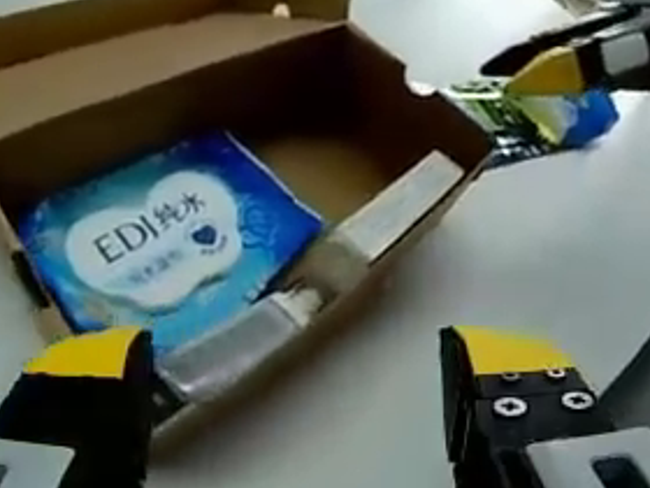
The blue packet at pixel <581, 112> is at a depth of 51.5 cm.
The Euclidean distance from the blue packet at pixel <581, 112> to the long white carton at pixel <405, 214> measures 36.6 cm.
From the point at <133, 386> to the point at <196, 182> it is 22.5 cm.
